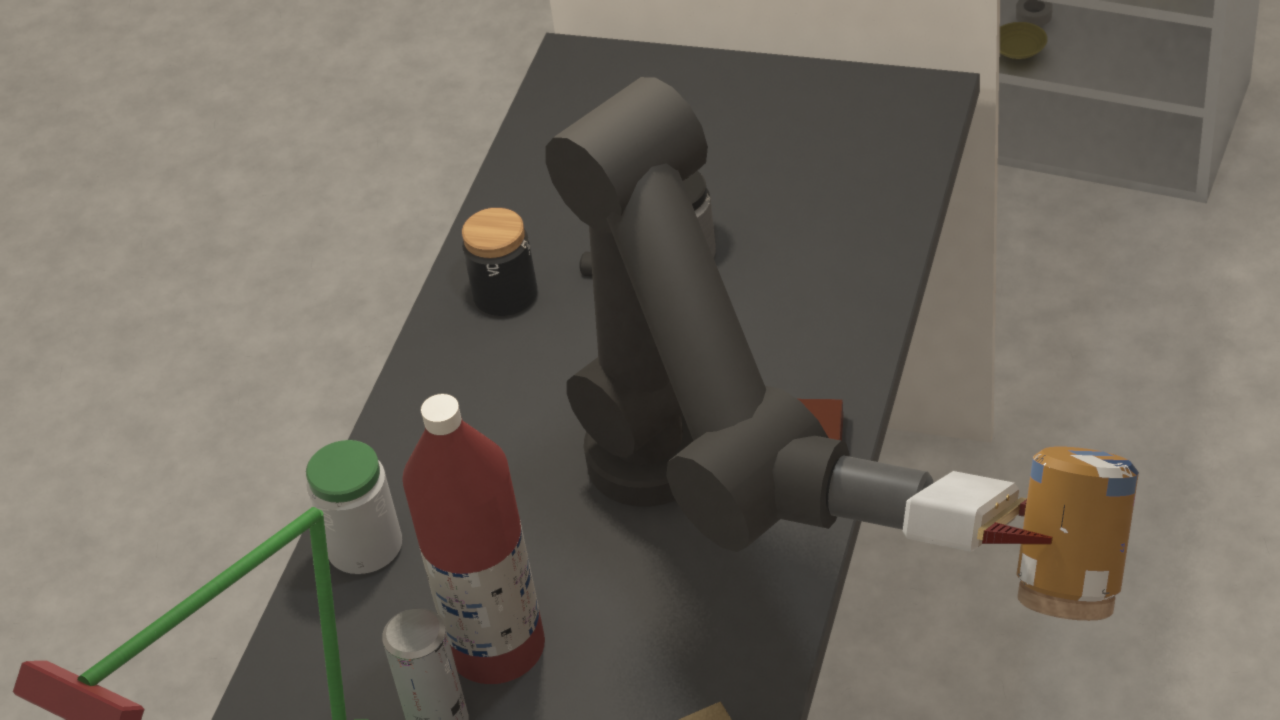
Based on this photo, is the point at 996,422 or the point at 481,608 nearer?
the point at 481,608

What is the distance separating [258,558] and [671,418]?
0.517m

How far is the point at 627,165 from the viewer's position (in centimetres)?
181.8

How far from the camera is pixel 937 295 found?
9.398 feet

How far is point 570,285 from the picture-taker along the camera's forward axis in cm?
235.3

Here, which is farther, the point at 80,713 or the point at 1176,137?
the point at 1176,137

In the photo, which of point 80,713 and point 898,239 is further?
point 898,239

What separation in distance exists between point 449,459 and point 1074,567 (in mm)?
504

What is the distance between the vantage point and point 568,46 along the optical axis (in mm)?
2636

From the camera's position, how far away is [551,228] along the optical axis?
7.934ft

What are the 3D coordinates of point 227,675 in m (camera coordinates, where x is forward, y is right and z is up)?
(2.888, -0.525, -0.401)

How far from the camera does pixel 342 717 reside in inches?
73.27

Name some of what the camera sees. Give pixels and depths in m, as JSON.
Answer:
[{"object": "jar", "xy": [1080, 531], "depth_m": 1.658}, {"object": "can", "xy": [423, 666], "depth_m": 1.879}]

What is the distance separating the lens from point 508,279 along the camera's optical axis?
2289 millimetres

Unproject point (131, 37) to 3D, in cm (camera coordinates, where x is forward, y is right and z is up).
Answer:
(387.0, -86.7, 55.0)

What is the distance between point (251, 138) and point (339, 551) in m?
1.686

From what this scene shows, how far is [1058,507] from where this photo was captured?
1.662 m

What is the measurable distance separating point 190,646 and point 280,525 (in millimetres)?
218
